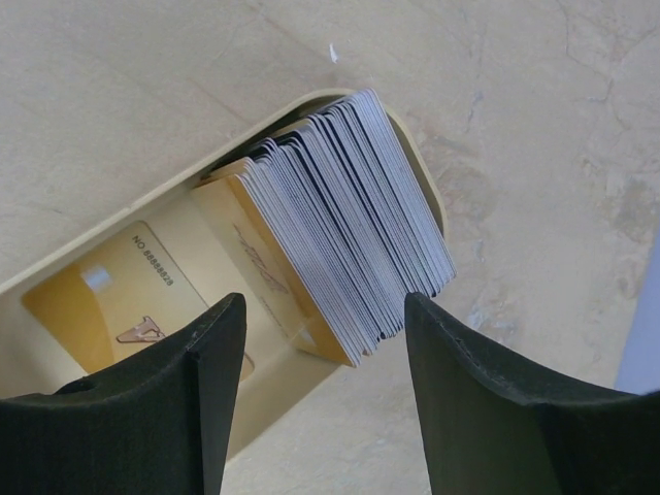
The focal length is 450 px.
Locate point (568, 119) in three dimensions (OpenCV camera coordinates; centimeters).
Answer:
(15.2, -8.2, 28.5)

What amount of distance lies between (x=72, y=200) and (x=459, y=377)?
6.37 inches

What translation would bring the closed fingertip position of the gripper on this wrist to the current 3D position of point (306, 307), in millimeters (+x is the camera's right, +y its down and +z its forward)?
(-7, 5, 22)

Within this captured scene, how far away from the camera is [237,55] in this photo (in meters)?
0.196

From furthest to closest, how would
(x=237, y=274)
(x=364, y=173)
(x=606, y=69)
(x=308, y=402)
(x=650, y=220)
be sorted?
(x=650, y=220), (x=606, y=69), (x=308, y=402), (x=237, y=274), (x=364, y=173)

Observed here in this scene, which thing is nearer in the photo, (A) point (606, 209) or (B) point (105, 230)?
(B) point (105, 230)

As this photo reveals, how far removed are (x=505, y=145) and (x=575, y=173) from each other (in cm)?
6.5

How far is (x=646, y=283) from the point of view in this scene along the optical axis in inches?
13.40

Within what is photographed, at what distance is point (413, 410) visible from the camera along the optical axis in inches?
10.26

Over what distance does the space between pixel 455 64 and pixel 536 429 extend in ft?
0.751

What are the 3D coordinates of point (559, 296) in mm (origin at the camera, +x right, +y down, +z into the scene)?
(155, 33, 301)

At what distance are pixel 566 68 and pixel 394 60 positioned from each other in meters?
0.127

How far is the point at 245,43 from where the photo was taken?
0.647ft

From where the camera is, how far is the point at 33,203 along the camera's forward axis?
0.171 metres

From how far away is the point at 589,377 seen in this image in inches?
12.80

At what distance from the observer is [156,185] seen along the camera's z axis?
18.9cm

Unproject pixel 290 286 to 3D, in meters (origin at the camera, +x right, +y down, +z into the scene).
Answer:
(-0.015, 0.015, 0.172)

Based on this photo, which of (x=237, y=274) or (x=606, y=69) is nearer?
(x=237, y=274)

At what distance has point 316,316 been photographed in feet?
0.559

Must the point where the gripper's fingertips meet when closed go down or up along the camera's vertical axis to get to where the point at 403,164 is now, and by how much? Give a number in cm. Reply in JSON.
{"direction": "up", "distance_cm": 4.9}

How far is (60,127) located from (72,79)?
0.062 ft

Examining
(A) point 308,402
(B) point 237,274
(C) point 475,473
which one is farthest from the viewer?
(A) point 308,402

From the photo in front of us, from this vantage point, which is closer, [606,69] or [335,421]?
[335,421]

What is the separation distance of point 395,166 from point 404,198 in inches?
0.50

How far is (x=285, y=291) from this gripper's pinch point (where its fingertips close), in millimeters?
35

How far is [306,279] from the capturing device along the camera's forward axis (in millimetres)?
160

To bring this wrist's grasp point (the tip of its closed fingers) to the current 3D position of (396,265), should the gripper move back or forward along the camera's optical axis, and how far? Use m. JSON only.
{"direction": "forward", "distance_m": 0.026}
